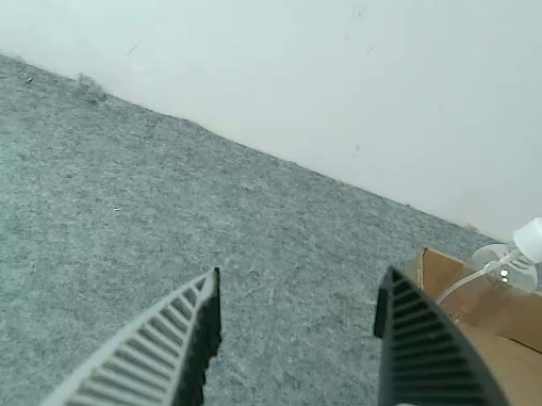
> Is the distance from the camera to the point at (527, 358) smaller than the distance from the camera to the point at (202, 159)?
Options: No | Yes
Yes
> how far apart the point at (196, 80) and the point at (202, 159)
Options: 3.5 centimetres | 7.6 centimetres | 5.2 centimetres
7.6 centimetres
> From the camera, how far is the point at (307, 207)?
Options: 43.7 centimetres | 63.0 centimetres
43.7 centimetres
